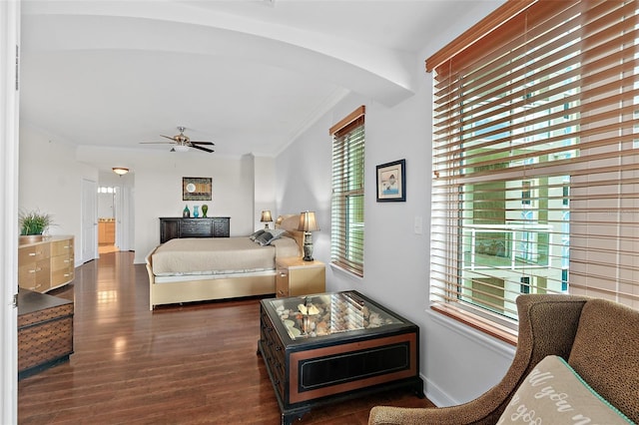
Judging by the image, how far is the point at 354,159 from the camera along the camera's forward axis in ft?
10.9

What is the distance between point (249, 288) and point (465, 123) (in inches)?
142

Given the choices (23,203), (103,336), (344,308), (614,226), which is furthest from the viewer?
(23,203)

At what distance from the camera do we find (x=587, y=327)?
92 cm

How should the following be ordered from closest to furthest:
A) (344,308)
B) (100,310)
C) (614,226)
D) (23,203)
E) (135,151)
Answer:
(614,226) < (344,308) < (100,310) < (23,203) < (135,151)

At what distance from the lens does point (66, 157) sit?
19.7ft

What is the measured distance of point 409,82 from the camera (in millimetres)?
2248

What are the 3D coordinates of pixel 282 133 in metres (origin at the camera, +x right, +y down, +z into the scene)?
(-0.65, -1.38, 5.30)

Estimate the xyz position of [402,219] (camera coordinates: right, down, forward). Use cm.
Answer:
(66, 6, 239)

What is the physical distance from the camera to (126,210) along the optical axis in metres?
9.19

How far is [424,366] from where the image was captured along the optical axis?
219 cm

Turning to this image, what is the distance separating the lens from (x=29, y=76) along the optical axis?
307 centimetres

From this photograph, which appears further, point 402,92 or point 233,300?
point 233,300

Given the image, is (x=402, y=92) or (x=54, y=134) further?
(x=54, y=134)

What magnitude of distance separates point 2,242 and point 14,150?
0.37m

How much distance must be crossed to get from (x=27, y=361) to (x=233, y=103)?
3.15 m

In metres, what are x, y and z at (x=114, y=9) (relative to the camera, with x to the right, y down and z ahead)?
(-1.11, -1.09, 1.64)

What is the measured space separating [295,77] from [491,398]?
9.68 feet

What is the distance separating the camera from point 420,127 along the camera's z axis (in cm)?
220

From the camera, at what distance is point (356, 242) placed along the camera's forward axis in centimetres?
337

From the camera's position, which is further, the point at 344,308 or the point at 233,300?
the point at 233,300

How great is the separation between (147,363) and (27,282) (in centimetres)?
292

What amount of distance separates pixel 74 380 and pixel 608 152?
3546 millimetres
